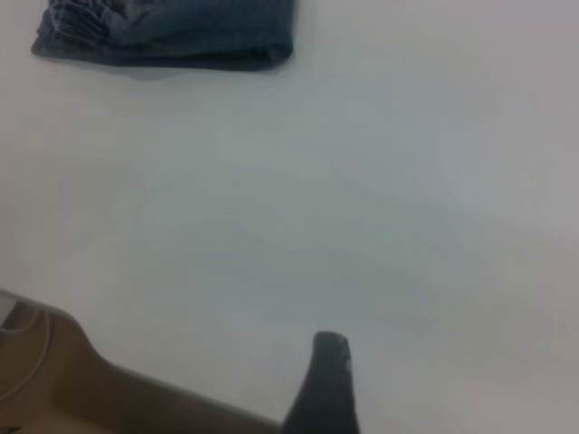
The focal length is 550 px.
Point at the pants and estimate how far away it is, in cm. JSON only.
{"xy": [172, 36], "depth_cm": 52.7}
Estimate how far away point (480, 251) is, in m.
0.427
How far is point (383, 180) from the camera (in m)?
0.465
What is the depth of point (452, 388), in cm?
38.0
